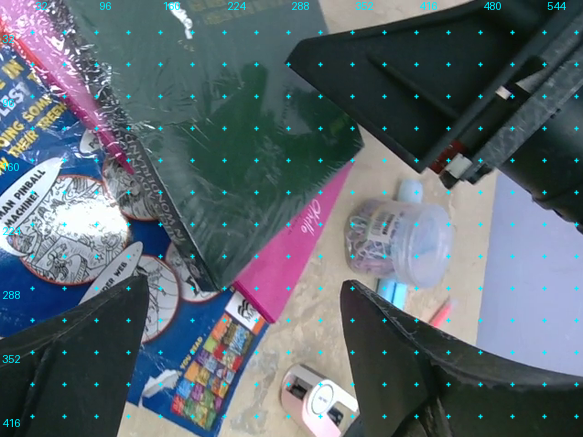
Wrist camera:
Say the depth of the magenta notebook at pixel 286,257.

around 8.3 inches

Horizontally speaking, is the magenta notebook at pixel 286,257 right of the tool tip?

yes

